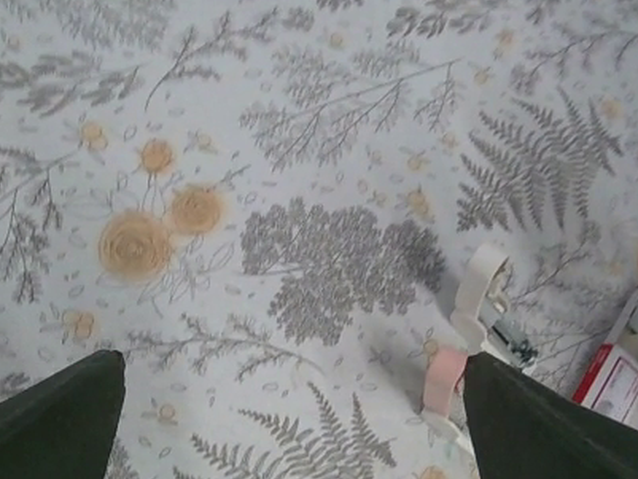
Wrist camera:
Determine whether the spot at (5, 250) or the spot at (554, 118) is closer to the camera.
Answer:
The spot at (5, 250).
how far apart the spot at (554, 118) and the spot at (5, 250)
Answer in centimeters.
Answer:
Approx. 37.3 centimetres.
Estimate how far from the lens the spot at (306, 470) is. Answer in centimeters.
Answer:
Approx. 34.1 centimetres.
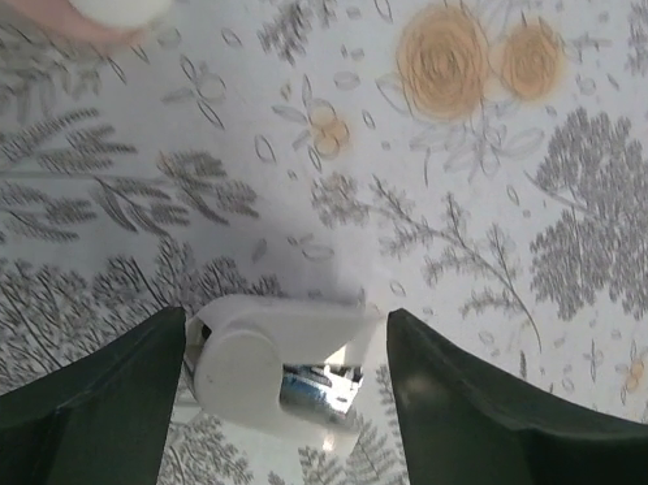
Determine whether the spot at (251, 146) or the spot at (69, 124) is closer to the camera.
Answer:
The spot at (69, 124).
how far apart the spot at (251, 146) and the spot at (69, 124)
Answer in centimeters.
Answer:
Approx. 5.2 centimetres.
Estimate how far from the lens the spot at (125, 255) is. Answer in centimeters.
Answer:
Approx. 14.5 centimetres.
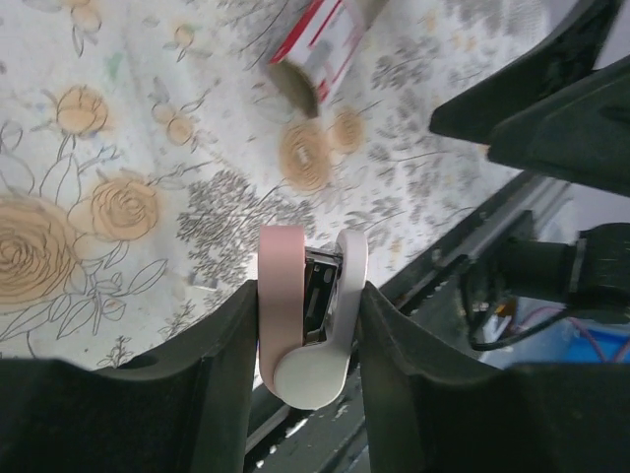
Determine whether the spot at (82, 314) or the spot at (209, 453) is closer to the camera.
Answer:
The spot at (209, 453).
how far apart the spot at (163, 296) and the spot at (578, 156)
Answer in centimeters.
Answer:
Approx. 17.1 centimetres.
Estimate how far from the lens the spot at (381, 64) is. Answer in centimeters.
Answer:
Approx. 26.9 centimetres.
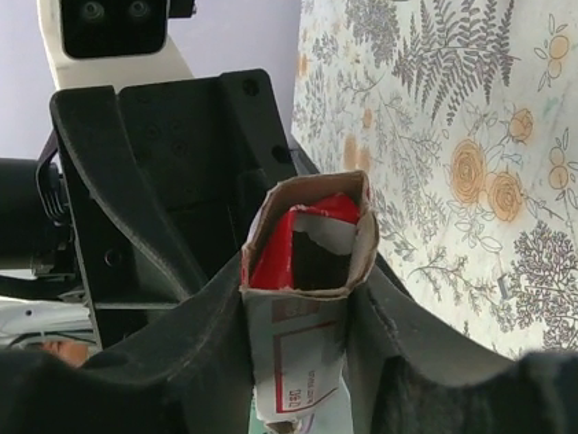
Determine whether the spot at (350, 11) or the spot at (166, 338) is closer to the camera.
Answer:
The spot at (166, 338).
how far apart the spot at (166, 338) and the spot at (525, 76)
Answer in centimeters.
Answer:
Approx. 24.8 centimetres.
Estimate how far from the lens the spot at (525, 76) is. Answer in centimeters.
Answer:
Approx. 26.8 centimetres.
